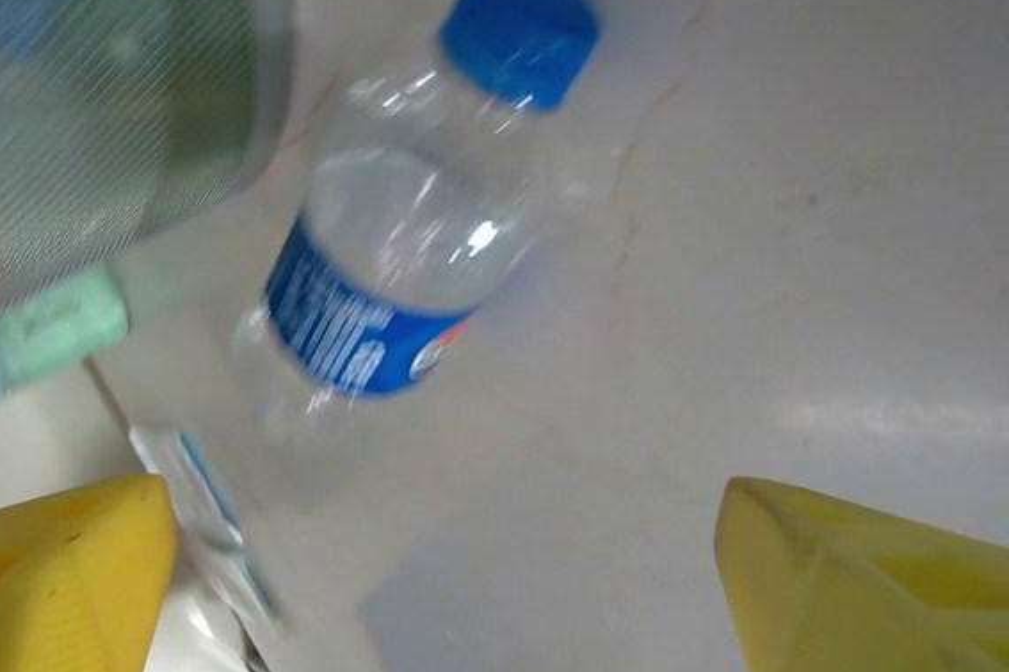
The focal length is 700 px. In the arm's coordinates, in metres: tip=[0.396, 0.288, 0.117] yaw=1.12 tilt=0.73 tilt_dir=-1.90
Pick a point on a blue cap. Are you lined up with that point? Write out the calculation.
Blue cap: at (520, 29)
Where the gripper would land if lowered straight down: (736, 245)
Offset right in the image ≈ -0.039 m
Offset up in the image ≈ 0.047 m
Image right, in the arm's axes = (cos(yaw), sin(yaw)) = (cos(1.12), sin(1.12)) = (0.436, 0.900)
Image up, in the arm's axes = (-sin(yaw), cos(yaw)) = (-0.900, 0.436)
Move = offset right · image right + offset up · image up = -0.039 · (0.436, 0.900) + 0.047 · (-0.900, 0.436) = (-0.059, -0.015) m
Target = tip + move = (0.396, 0.288) + (-0.059, -0.015) = (0.337, 0.273) m
Distance to move = √((-0.059)² + (-0.015)²) = 0.061 m
Lined up (within 0.02 m)? 0.061 ≥ 0.02, so no
